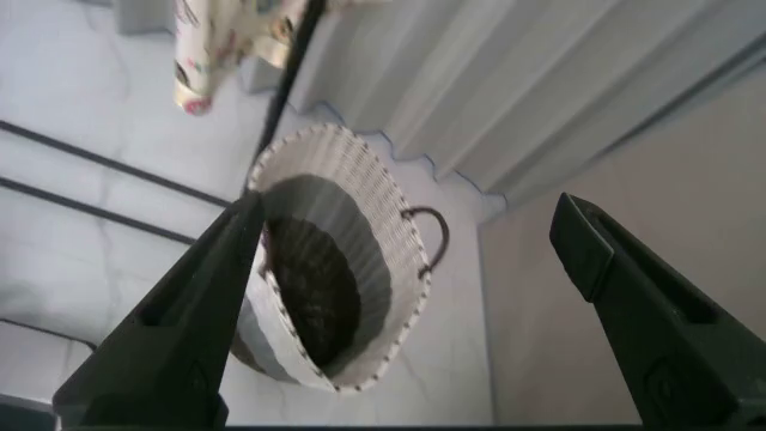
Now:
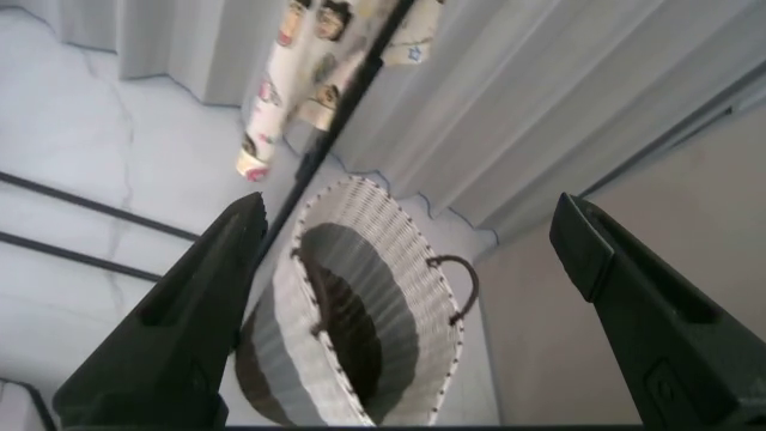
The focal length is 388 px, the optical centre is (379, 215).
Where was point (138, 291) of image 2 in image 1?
[125, 239]
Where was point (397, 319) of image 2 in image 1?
[376, 274]
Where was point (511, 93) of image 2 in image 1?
[515, 44]
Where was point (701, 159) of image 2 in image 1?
[725, 114]
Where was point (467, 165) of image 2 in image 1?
[471, 125]
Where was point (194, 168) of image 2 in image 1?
[189, 122]
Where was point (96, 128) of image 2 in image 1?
[93, 81]
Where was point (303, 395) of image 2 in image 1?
[263, 338]
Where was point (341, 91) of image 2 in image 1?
[295, 24]
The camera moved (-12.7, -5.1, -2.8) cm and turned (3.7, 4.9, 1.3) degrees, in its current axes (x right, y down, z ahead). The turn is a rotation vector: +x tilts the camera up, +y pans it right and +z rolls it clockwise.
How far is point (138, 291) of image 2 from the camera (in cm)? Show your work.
In image 1: (125, 239)
Lens distortion: small
With the camera's turn undone = (125, 239) rotated by (-3.7, -4.9, -1.3) degrees = (74, 273)
Parallax in x = 74 - 138 = -64 px
Pixels from centre = 74 - 379 = -305 px
Depth = (focal length · move right - pixels from centre · move ahead) / parallax = (388 · (-12.7) - (-305) · (-2.8)) / (-64) = (-4927.6 - 854) / (-64) = -5781.6 / (-64) = 90.3 cm
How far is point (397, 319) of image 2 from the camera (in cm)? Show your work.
In image 1: (376, 274)
Lens distortion: small
With the camera's turn undone = (376, 274) rotated by (-3.7, -4.9, -1.3) degrees = (344, 301)
Parallax in x = 344 - 397 = -53 px
Pixels from centre = 344 - 379 = -35 px
Depth = (focal length · move right - pixels from centre · move ahead) / parallax = (388 · (-12.7) - (-35) · (-2.8)) / (-53) = (-4927.6 - 98) / (-53) = -5025.6 / (-53) = 94.8 cm
